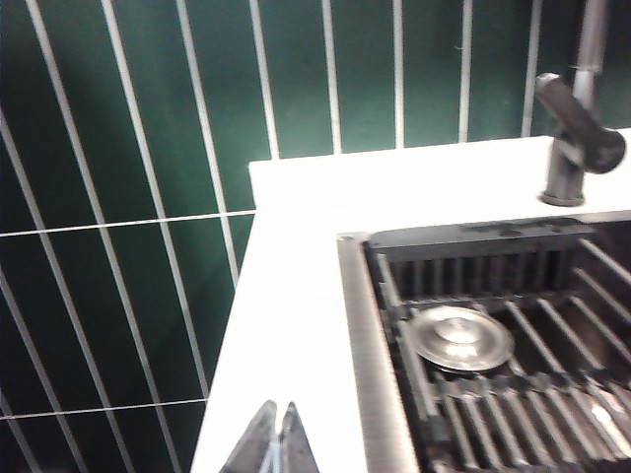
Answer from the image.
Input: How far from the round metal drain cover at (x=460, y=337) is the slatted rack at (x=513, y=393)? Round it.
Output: 6 centimetres
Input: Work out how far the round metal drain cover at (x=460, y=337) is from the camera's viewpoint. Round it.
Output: 38 centimetres
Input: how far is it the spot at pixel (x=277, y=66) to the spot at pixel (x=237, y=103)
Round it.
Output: 6 centimetres
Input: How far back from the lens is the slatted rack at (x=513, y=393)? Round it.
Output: 34 centimetres
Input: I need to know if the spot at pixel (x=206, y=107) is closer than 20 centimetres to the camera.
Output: no
